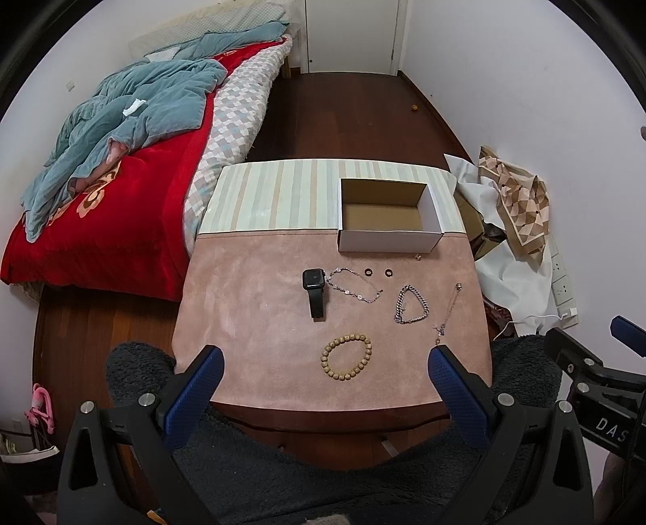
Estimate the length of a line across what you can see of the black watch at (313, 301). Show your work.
True size ≈ 7.8 cm
Edges: (313, 269), (313, 319)
Size in the image = 319 − 269 = 50 px
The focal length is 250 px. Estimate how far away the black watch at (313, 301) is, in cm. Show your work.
Depth = focal length × true size ÷ size in the image = 250 × 7.8 ÷ 50 = 39.0 cm
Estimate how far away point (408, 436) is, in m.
0.70
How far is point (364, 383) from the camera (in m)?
0.35
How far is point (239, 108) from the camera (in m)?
0.66
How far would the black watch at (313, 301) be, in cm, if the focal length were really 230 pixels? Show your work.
Depth = focal length × true size ÷ size in the image = 230 × 7.8 ÷ 50 = 35.9 cm
